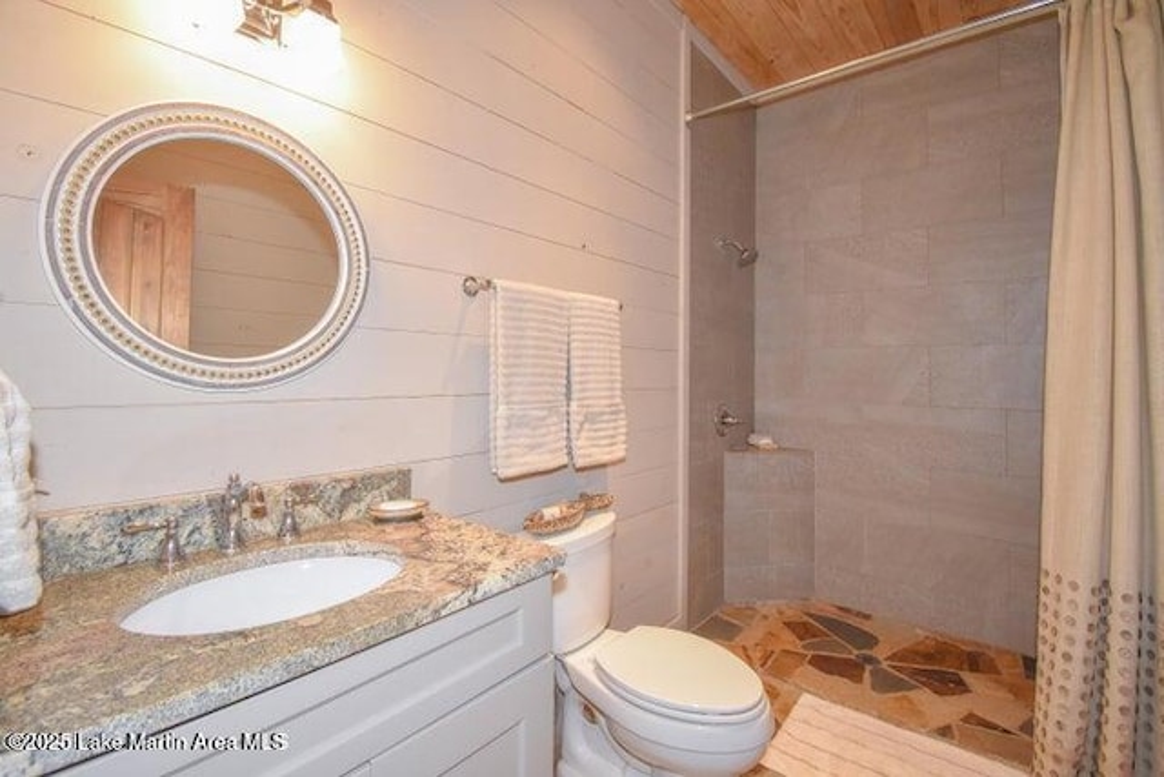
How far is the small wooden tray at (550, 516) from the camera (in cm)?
148.4
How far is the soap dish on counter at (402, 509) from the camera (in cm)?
118.0
